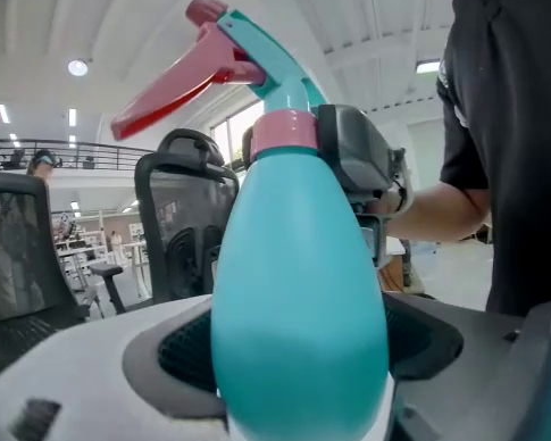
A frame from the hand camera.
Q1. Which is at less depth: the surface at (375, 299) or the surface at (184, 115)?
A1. The surface at (375, 299)

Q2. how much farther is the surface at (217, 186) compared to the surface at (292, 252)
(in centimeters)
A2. About 65.8 centimetres

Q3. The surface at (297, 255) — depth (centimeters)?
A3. About 6.8 centimetres

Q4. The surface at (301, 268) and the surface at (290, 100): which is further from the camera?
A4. The surface at (290, 100)

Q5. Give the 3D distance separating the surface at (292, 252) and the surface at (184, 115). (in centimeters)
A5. About 740.0 centimetres

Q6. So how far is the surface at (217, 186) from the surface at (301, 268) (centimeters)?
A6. About 72.9 centimetres

